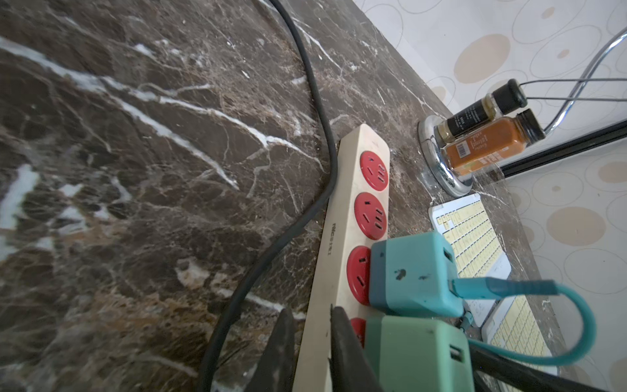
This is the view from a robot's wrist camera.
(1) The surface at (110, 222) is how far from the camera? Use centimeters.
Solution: Its depth is about 10.4 centimeters.
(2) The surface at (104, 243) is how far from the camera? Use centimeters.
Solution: Its depth is about 10.0 centimeters.
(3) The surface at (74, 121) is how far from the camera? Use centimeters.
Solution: Its depth is about 10.8 centimeters.
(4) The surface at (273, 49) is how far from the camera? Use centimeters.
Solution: Its depth is about 21.7 centimeters.
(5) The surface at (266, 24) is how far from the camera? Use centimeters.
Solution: Its depth is about 22.4 centimeters.
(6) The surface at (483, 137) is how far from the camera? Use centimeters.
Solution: Its depth is about 31.2 centimeters.
